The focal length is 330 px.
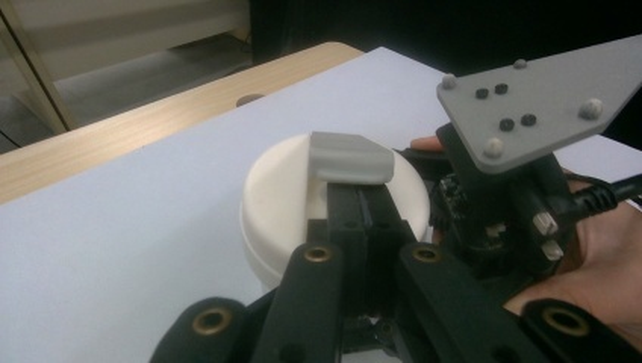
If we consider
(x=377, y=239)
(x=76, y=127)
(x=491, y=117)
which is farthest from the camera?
(x=76, y=127)

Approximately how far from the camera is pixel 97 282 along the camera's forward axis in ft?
0.725

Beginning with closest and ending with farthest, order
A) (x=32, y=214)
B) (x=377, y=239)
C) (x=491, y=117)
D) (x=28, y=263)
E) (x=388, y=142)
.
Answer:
1. (x=377, y=239)
2. (x=491, y=117)
3. (x=28, y=263)
4. (x=32, y=214)
5. (x=388, y=142)

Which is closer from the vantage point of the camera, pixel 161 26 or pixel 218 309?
pixel 218 309

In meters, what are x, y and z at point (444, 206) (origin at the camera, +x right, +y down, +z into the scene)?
(0.059, 0.012, 0.157)

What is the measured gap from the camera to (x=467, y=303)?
0.190 ft

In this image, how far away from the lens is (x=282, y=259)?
9.4 centimetres

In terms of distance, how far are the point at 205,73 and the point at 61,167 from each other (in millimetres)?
1578

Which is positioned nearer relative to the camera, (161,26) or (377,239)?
(377,239)

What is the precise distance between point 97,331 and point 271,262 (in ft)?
0.562

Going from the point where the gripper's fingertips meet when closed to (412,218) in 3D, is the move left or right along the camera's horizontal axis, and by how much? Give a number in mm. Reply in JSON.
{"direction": "right", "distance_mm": 21}

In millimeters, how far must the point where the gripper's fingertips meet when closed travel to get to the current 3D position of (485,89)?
66

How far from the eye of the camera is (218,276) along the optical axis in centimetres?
23.1

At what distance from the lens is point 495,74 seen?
0.129 meters

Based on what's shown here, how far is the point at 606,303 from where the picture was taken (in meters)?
0.093

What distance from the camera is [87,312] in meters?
0.207

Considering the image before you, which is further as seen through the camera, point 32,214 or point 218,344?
point 32,214

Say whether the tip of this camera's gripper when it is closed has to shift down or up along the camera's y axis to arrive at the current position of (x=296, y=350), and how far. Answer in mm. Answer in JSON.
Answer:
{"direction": "down", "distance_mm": 18}

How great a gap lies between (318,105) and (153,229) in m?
0.230

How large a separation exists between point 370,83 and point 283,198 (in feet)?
1.210

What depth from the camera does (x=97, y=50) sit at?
48.40 inches

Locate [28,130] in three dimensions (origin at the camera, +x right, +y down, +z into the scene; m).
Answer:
(-1.173, -0.204, 1.304)

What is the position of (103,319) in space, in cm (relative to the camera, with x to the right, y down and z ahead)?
(-13.6, 8.7, 20.4)

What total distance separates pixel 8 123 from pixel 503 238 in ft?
5.965

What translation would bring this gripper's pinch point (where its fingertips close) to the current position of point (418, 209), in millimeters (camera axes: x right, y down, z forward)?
(25, 2, 3)

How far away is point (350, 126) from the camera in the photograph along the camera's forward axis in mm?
371

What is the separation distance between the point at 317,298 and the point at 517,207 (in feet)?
0.267
